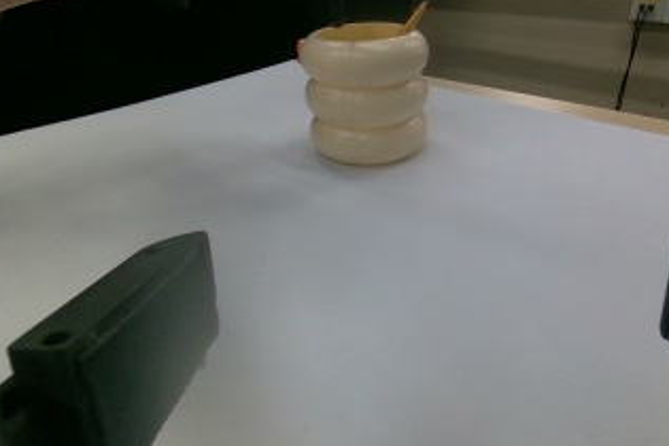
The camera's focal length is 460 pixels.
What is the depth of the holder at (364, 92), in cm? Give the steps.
Physical span ≈ 9.7 cm
Opposite edges: (307, 99), (426, 80)
Span in the image = √((426 - 307)² + (99 - 80)²) = 121 px
Depth = focal length · physical span / span in the image = 460 · 9.7 / 121 = 36.9 cm
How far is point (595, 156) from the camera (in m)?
0.383
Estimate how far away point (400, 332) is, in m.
0.225
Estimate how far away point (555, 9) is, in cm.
144.7
